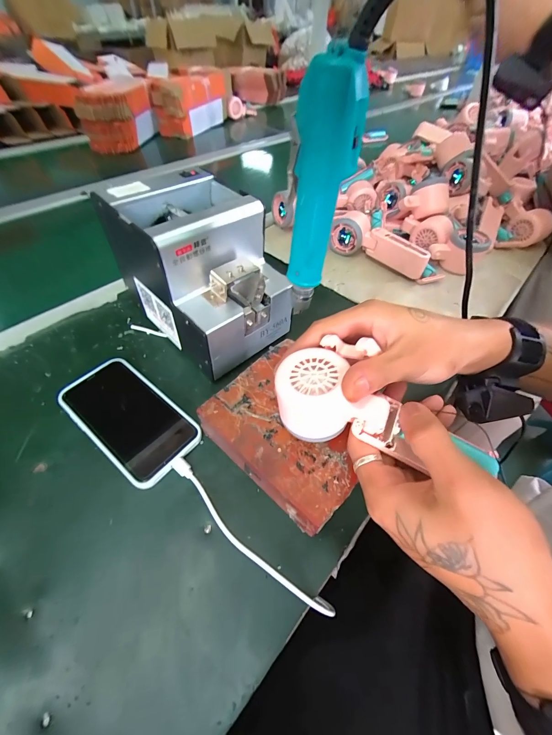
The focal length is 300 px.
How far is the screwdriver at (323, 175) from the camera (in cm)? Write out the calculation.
Edge pixels: (342, 40), (297, 311)
Actual size parallel to the image plane ≈ 22.6 cm
Size in the image = √((342 − 297)² + (311 − 40)²) = 275 px
Depth = focal length × actual size / size in the image = 300 × 22.6 / 275 = 24.7 cm
